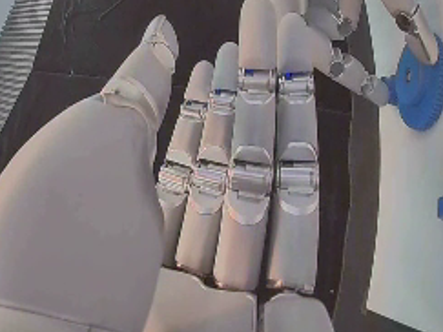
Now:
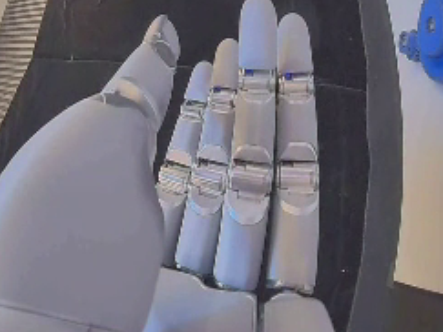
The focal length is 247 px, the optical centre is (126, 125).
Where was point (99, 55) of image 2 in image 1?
[98, 72]
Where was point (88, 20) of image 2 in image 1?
[88, 37]
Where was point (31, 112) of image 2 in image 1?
[30, 123]
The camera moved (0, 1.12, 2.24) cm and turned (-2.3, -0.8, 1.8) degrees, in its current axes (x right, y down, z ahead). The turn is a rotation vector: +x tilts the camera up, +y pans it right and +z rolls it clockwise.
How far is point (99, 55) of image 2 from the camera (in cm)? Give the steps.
Same point in image 1: (98, 72)
Lens distortion: too large to triangulate
Depth by eye ≈ 95.5 cm
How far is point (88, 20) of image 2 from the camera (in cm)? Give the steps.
Same point in image 1: (88, 37)
Lens distortion: too large to triangulate
Depth by eye ≈ 103.0 cm
